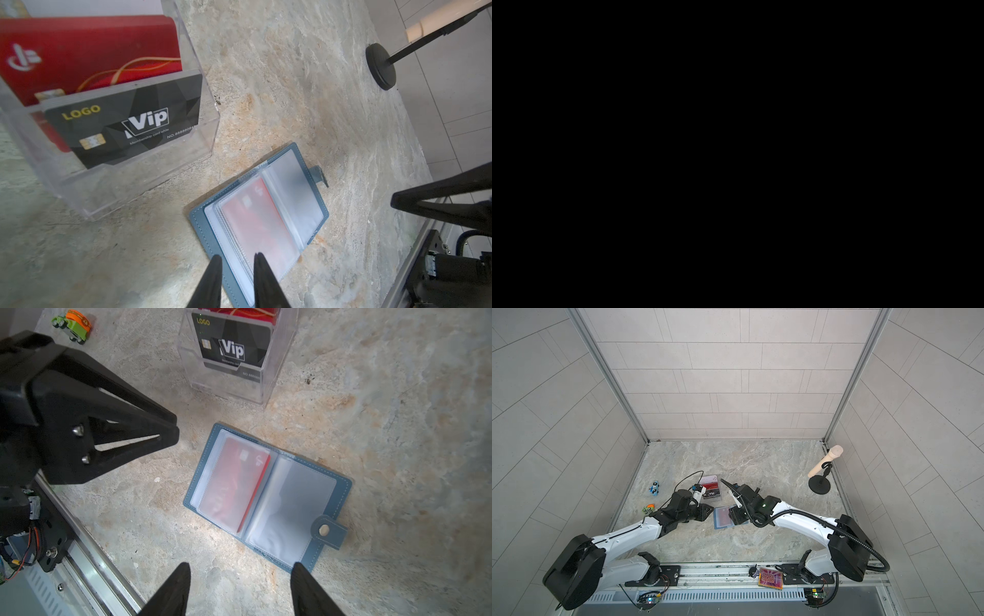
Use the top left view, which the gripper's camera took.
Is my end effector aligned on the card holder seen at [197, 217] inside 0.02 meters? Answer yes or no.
No.
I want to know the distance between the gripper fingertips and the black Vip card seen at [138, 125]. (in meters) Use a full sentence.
The gap between the jaw tips and the black Vip card seen at [138, 125] is about 0.101 meters.
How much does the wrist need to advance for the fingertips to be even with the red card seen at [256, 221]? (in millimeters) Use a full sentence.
Along the tool axis, the red card seen at [256, 221] sits beyond the tool tip by 62 millimeters.
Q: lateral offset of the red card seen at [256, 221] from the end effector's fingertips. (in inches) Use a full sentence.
The side offset from the fingertips to the red card seen at [256, 221] works out to 0.8 inches right.
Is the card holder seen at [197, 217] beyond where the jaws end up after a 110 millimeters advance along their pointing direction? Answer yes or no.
No.
